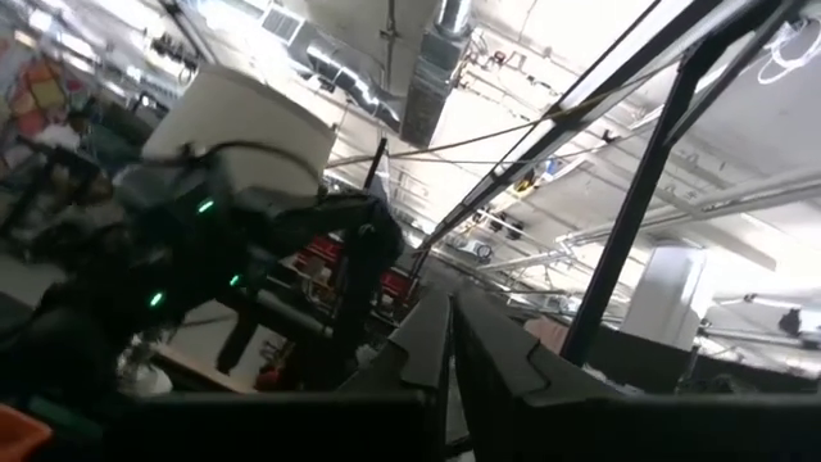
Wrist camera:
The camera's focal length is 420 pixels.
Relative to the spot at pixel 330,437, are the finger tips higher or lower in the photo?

higher

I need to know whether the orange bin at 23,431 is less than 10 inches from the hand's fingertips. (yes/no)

no

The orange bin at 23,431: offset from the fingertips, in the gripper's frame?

13.6 inches left / 8.8 inches down / 7.0 inches forward

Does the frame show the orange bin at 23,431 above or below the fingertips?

below

